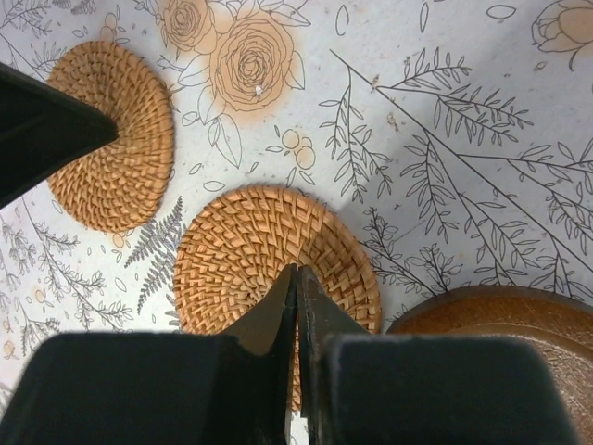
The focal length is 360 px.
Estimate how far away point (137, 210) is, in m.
0.190
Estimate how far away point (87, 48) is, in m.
0.184
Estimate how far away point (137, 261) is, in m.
0.204
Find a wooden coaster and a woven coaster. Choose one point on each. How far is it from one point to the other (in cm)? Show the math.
Wooden coaster: pixel (544, 319), depth ≈ 11.8 cm
Woven coaster: pixel (112, 189), depth ≈ 19.5 cm
Difference in the image plane ≈ 18.9 cm
Depth difference = 19.5 - 11.8 = 7.7 cm
Straight-line distance = √(difference in the image plane² + depth difference²) = √(18.9² + 7.7²) = 20.4 cm
